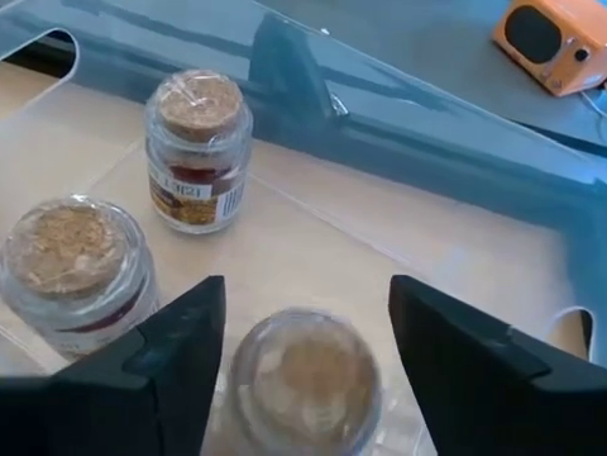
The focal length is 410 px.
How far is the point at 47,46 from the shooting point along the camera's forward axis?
206 mm

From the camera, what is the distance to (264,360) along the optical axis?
96 mm

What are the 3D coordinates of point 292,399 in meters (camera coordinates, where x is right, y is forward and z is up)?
(-0.003, 0.092, -0.038)

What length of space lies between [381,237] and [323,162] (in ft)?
0.167

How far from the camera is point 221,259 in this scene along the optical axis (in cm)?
17.8

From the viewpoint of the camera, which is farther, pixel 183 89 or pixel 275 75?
pixel 275 75

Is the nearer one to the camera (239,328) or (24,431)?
(24,431)

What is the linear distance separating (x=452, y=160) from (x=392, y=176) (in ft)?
0.098

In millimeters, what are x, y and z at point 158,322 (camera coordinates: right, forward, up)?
(-27, 75, -18)

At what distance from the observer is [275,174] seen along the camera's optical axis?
0.683 feet

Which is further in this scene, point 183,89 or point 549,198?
point 549,198

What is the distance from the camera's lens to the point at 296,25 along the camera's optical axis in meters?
0.191

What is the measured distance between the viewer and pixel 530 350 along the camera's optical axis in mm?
70

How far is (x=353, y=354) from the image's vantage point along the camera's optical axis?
0.330 ft

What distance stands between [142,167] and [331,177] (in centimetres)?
9.6

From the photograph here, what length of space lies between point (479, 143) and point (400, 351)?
0.459ft

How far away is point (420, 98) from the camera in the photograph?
0.649 ft
